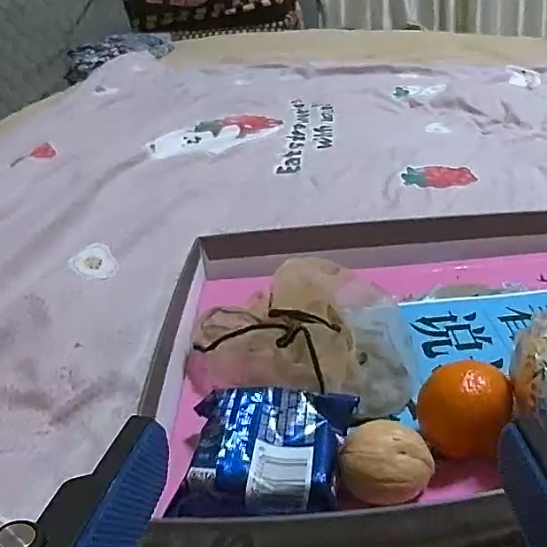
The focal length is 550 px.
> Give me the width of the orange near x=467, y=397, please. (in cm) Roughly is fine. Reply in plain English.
Measured across, the orange near x=467, y=397 comes to 4 centimeters.
